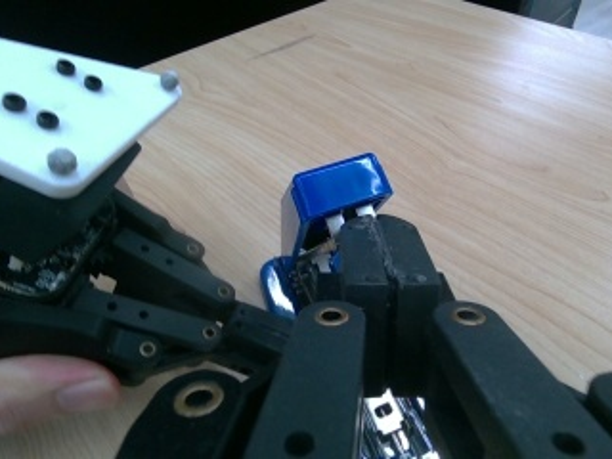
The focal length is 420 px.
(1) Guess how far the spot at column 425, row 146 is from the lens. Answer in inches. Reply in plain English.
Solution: The spot at column 425, row 146 lies at roughly 12.0 in from the camera.
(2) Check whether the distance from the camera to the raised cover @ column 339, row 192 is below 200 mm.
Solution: Yes
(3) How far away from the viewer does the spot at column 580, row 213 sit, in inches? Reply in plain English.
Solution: Along the camera's viewing axis, the spot at column 580, row 213 is 9.6 in out.
